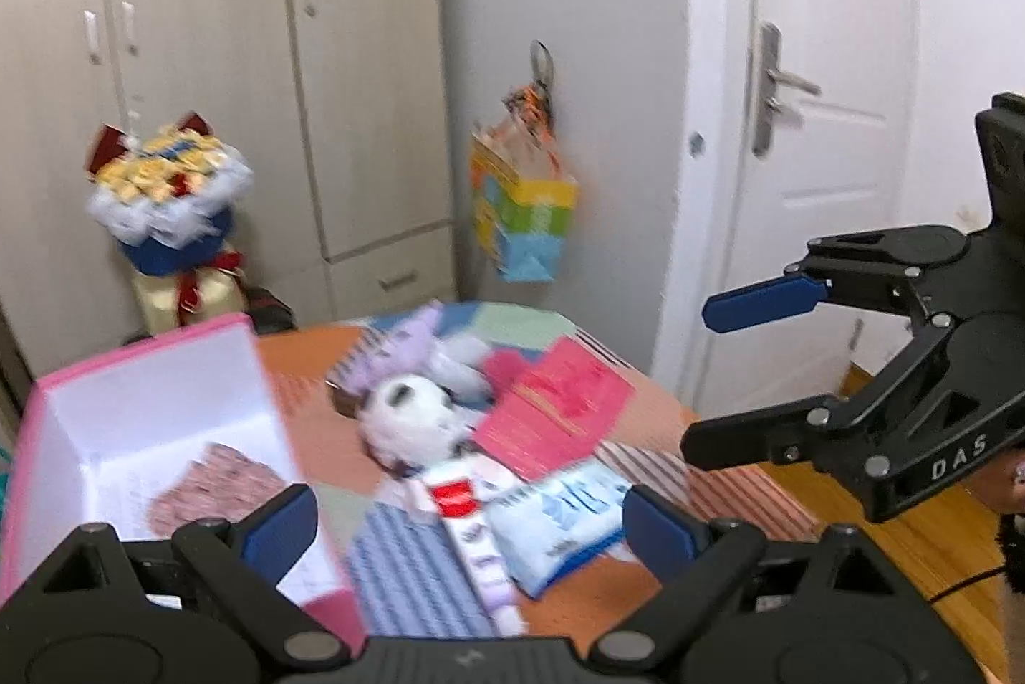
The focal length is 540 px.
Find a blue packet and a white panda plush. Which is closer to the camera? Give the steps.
Blue packet: at (561, 520), depth ≈ 35.7 cm
White panda plush: at (415, 419), depth ≈ 39.4 cm
Compare the depths: 35.7 < 39.4
Answer: blue packet
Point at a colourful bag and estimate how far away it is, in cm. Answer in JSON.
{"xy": [522, 222], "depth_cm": 89.2}
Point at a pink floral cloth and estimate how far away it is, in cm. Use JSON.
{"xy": [214, 491], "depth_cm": 35.8}
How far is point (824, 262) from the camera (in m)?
0.19
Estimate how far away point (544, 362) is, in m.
0.50
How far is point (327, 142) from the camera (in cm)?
104.0
